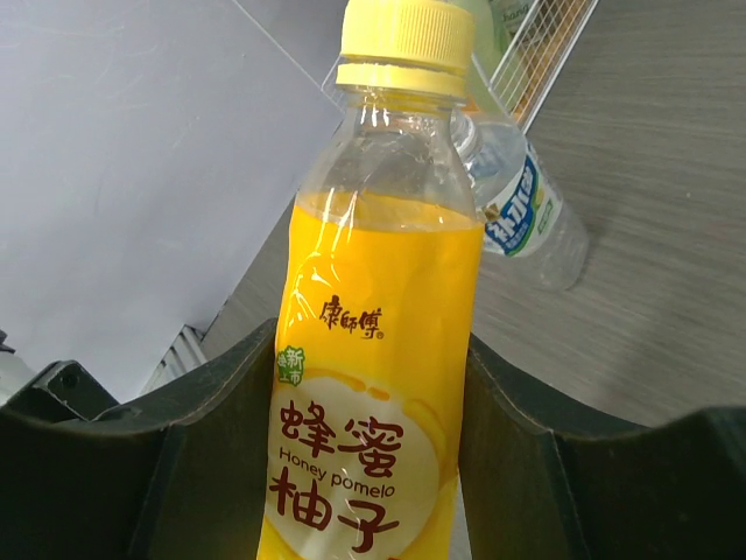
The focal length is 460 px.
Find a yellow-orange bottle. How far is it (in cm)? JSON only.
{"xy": [374, 327], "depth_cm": 10.4}
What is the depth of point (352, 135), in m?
0.113
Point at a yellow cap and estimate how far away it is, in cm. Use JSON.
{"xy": [423, 34], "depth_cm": 10.1}
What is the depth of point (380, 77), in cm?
10.5
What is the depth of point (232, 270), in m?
0.793
